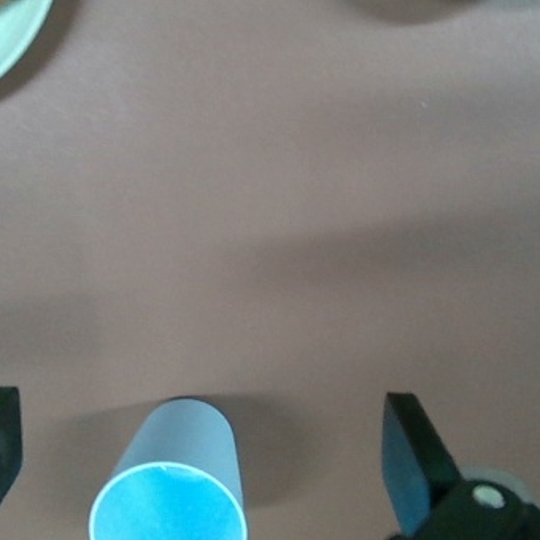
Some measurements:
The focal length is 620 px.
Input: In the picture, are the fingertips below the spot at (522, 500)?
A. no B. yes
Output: A
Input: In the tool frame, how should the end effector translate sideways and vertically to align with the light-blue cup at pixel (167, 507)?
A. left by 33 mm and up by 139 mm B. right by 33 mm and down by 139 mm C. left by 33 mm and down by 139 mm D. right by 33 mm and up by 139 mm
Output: C
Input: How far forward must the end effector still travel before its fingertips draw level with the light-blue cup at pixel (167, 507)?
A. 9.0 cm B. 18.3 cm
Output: B
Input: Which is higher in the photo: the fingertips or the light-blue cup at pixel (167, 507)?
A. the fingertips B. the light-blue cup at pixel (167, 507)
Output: A
